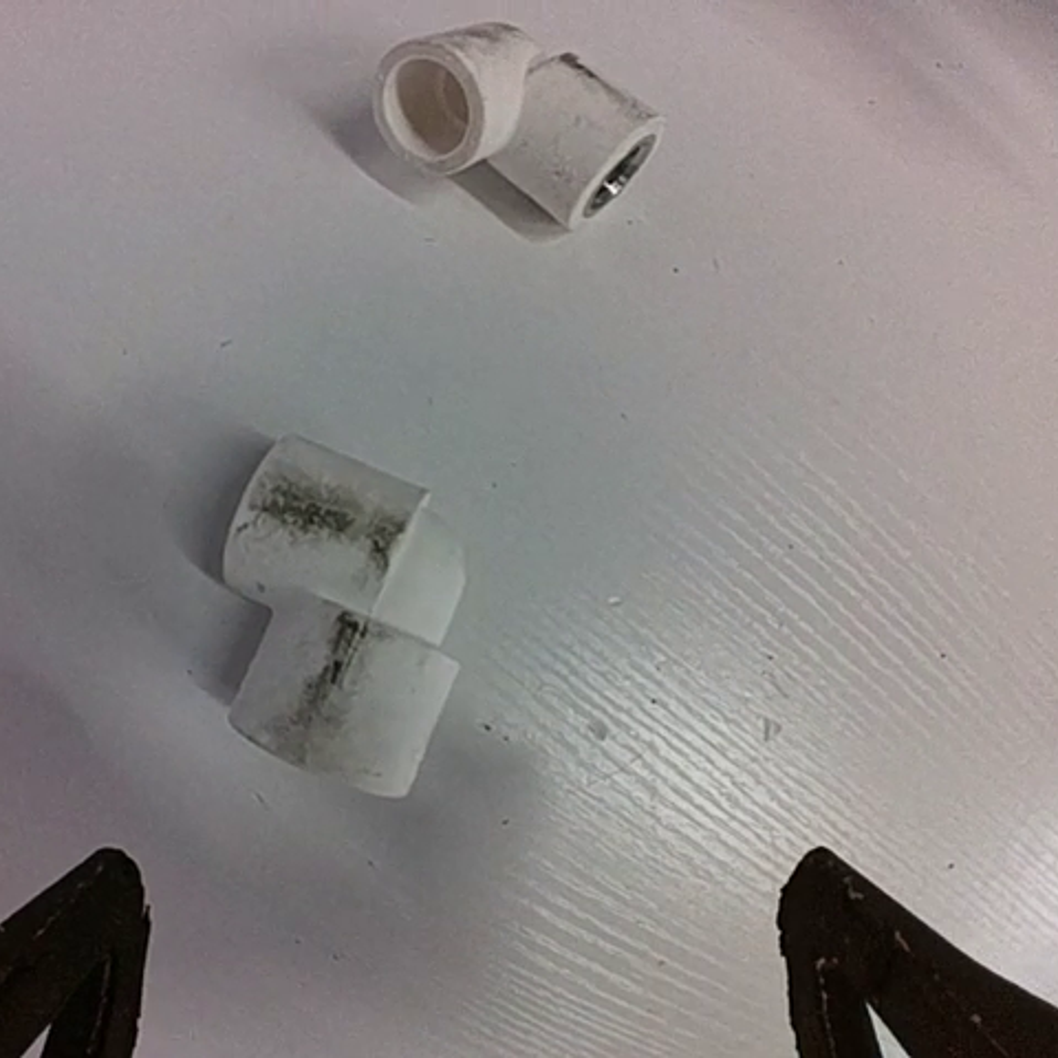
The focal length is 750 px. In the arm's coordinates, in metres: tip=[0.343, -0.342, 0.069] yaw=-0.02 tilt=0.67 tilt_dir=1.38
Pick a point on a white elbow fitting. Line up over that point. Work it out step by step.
White elbow fitting: pixel (468, 98)
Going straight down, the gripper lands at: (434, 814)
Error right in the image ≈ 0.003 m
Error up in the image ≈ 0.151 m
Image right, in the arm's axes = (cos(yaw), sin(yaw)) = (cos(-0.02), sin(-0.02)) = (1.000, -0.020)
Image up, in the arm's axes = (-sin(yaw), cos(yaw)) = (0.020, 1.000)
Move = error right × image right + error up × image up = 0.003 × (1.000, -0.020) + 0.151 × (0.020, 1.000) = (0.006, 0.151) m
New position = tip + move = (0.343, -0.342) + (0.006, 0.151) = (0.349, -0.191) m
Distance to move = √(0.006² + 0.151²) = 0.151 m
Lined up before moving (within 0.02 m)? 0.151 ≥ 0.02, so no
